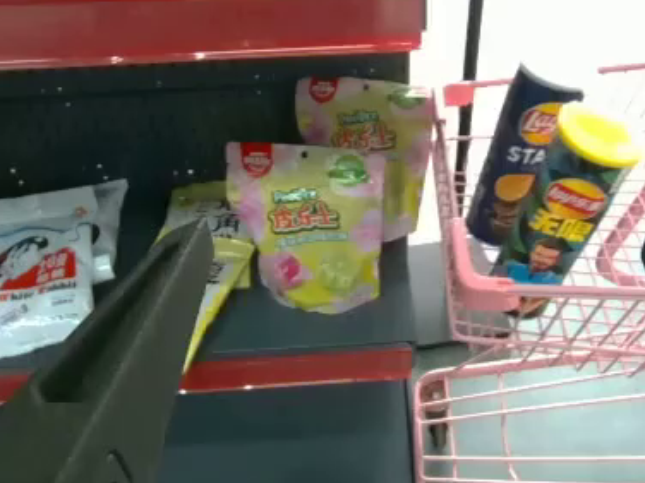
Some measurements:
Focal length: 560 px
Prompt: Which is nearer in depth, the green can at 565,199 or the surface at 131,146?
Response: the green can at 565,199

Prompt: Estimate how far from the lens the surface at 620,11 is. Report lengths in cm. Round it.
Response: around 226 cm

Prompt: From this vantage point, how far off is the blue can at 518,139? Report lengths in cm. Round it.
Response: around 50 cm

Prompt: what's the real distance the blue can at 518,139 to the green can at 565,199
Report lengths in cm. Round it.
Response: around 10 cm

